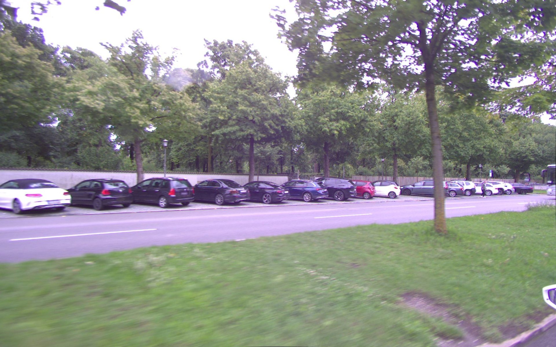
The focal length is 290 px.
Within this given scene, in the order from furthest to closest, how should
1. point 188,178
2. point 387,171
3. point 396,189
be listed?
1. point 387,171
2. point 188,178
3. point 396,189

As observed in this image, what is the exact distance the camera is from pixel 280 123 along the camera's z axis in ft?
65.8

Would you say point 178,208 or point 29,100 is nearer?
point 178,208

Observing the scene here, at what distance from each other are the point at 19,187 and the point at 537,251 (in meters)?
17.3

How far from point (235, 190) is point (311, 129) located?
10.3 meters

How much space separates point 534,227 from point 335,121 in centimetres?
1579

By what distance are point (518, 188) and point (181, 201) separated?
140 ft

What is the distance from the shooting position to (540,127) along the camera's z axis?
46006 millimetres

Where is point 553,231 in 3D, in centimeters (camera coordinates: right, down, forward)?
(684, 133, 712)

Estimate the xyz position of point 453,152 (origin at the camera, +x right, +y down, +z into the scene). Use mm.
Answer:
(19164, -2489, 31469)

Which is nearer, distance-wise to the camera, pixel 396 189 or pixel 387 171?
pixel 396 189

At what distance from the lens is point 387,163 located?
51503 mm

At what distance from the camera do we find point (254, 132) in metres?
19.2

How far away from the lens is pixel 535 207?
1313 cm

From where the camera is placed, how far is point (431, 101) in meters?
6.24

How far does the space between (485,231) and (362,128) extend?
66.8 ft

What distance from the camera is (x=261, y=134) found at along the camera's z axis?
63.1ft

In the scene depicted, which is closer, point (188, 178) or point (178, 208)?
point (178, 208)

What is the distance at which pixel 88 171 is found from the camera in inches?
1019

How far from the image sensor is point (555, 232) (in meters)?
6.86

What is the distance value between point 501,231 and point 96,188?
15.7m

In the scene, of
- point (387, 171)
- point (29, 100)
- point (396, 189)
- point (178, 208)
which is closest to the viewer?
point (178, 208)

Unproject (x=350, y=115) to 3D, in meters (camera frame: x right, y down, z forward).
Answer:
(5.43, -4.43, 21.97)
